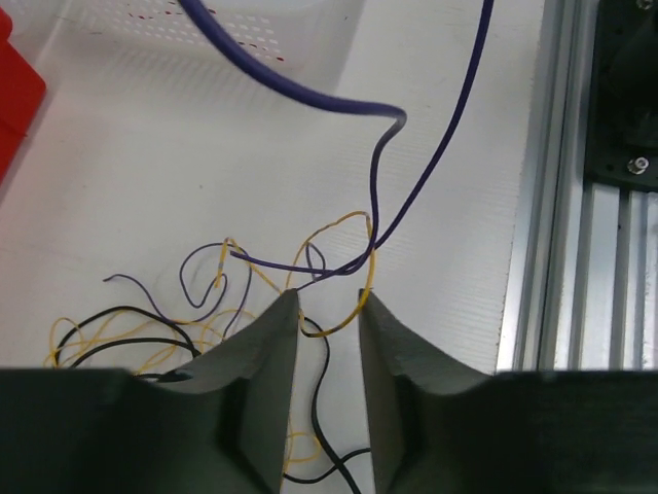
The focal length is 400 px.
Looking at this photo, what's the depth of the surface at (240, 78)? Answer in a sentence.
The distance between the lens and the surface at (240, 78) is 36 cm.
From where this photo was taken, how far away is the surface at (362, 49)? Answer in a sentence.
The distance between the lens and the surface at (362, 49) is 37 cm.
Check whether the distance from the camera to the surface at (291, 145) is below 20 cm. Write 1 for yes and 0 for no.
0
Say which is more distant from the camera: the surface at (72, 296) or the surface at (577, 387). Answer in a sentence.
Comparing the surface at (577, 387) and the surface at (72, 296), the more distant object is the surface at (72, 296).
